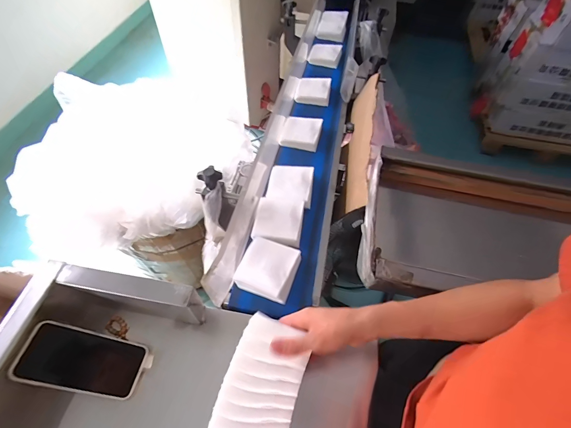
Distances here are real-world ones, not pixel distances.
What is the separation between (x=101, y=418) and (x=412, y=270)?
0.516 m

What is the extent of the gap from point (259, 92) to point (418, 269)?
1.700 metres

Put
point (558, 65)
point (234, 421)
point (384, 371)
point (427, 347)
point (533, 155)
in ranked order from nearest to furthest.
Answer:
point (234, 421), point (427, 347), point (384, 371), point (558, 65), point (533, 155)

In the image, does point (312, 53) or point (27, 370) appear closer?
point (27, 370)

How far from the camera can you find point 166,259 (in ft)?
3.437

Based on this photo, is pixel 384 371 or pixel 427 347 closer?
pixel 427 347

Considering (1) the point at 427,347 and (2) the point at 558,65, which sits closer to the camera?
(1) the point at 427,347

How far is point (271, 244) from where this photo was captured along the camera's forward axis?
1.855 feet

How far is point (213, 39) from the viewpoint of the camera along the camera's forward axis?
1.696 meters

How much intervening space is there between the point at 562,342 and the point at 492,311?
18.8 cm

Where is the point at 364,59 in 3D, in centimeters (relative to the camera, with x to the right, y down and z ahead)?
(30.9, -60.4, 115.4)

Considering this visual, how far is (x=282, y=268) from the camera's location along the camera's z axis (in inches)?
21.03

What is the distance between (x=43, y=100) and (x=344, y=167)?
192.8 cm

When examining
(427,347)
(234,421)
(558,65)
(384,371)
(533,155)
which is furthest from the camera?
(533,155)

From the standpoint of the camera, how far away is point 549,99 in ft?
6.327

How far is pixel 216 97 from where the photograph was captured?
1.875m

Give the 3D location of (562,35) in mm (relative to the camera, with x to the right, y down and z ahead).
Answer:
(1583, -1022, 1687)

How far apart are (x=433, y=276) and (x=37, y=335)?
1.918 ft

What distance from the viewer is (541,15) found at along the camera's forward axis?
178.9 cm

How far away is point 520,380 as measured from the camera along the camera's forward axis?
218mm

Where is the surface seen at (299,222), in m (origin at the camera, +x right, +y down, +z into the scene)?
(0.028, 0.017, 0.589)

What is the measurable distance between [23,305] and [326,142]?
68.1 centimetres

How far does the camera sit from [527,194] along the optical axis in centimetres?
61.0
